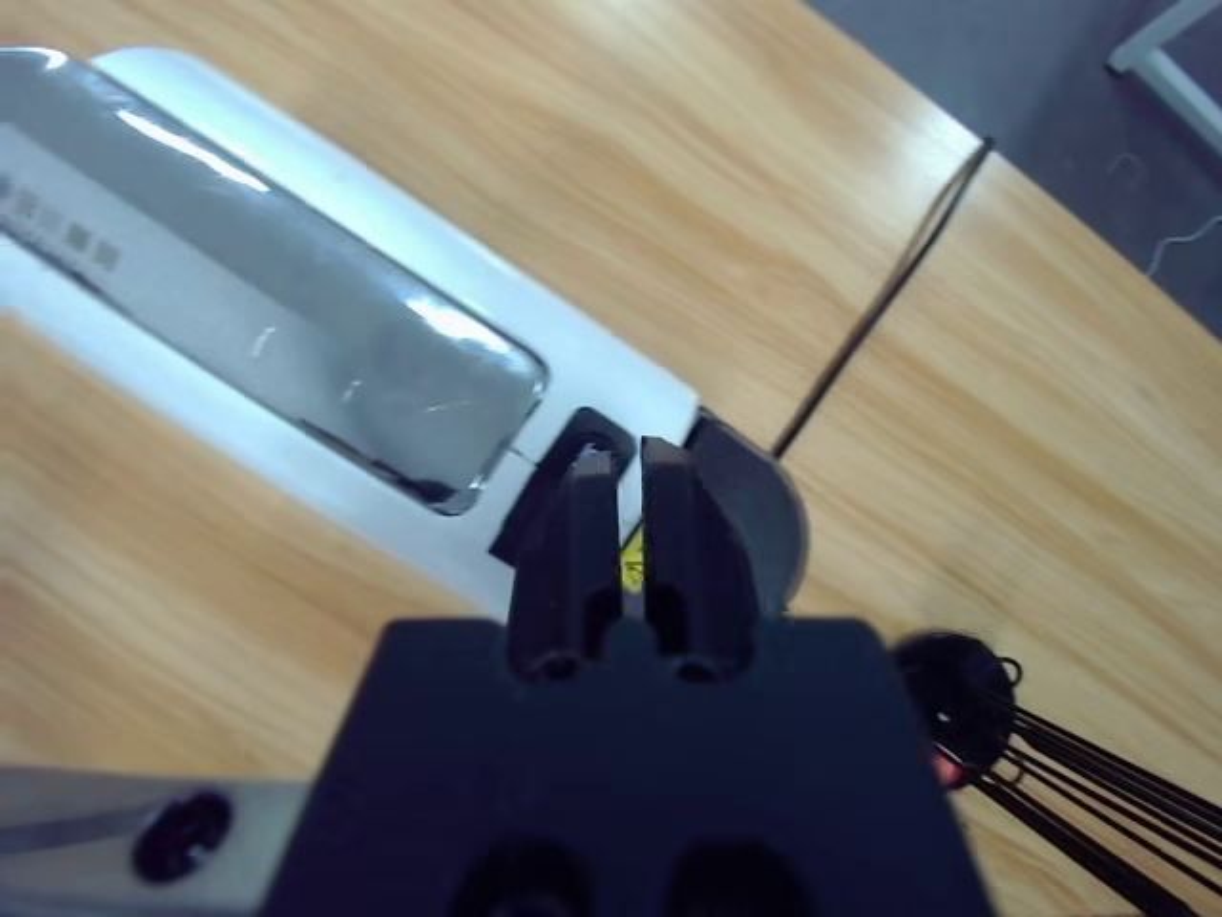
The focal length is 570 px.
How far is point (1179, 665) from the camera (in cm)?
41.9
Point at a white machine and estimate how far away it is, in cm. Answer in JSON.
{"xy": [197, 247], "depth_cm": 14.1}
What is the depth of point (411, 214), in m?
0.164
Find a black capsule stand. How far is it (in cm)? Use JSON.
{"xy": [961, 686], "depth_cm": 38.6}
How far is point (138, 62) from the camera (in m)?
0.149
